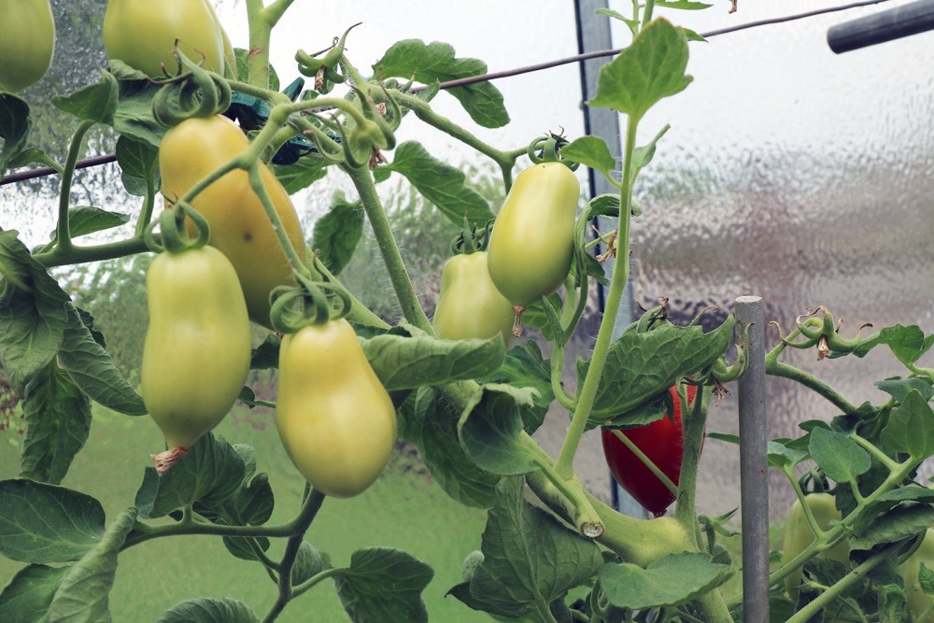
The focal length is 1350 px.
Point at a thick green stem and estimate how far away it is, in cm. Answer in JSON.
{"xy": [608, 316], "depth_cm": 61.9}
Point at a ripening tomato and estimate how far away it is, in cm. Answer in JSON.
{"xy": [192, 344], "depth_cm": 50.9}
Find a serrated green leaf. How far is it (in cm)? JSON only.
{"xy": [431, 359], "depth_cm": 55.6}
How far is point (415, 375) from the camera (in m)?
0.57
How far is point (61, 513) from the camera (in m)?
0.64
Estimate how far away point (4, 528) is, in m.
0.63
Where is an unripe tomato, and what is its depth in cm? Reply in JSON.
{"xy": [232, 205], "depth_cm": 55.4}
